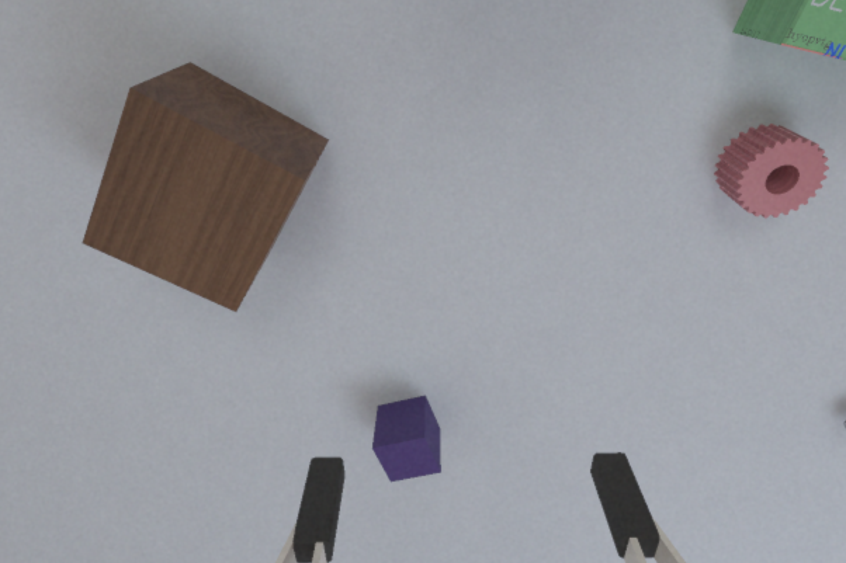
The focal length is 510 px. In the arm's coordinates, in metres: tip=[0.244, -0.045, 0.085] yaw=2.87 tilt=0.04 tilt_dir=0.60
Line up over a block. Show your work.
Block: pixel (408, 438)
Spot straight below the gripper: (455, 256)
Error right in the picture ≈ -0.024 m
Error up in the picture ≈ -0.091 m
Picture right, in the arm's axes = (cos(yaw), sin(yaw)) = (cos(2.87), sin(2.87)) = (-0.963, 0.268)
Picture up, in the arm's axes = (-sin(yaw), cos(yaw)) = (-0.268, -0.963)
Move = error right * picture right + error up * picture up = -0.024 * (-0.963, 0.268) + (-0.091) * (-0.268, -0.963) = (0.048, 0.081) m
New position = tip + move = (0.244, -0.045) + (0.048, 0.081) = (0.292, 0.036) m
Distance to move = sqrt(0.048^2 + 0.081^2) = 0.094 m
Already lined up (within 0.02 m)? 0.094 >= 0.02, so no
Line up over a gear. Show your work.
Gear: pixel (759, 159)
Spot straight below the gripper: (455, 256)
Error right in the picture ≈ 0.114 m
Error up in the picture ≈ 0.053 m
Picture right, in the arm's axes = (cos(yaw), sin(yaw)) = (cos(2.87), sin(2.87)) = (-0.963, 0.268)
Picture up, in the arm's axes = (-sin(yaw), cos(yaw)) = (-0.268, -0.963)
Move = error right * picture right + error up * picture up = 0.114 * (-0.963, 0.268) + 0.053 * (-0.268, -0.963) = (-0.124, -0.020) m
New position = tip + move = (0.244, -0.045) + (-0.124, -0.020) = (0.120, -0.065) m
Distance to move = sqrt((-0.124)^2 + (-0.020)^2) = 0.126 m
Already lined up (within 0.02 m)? 0.126 >= 0.02, so no
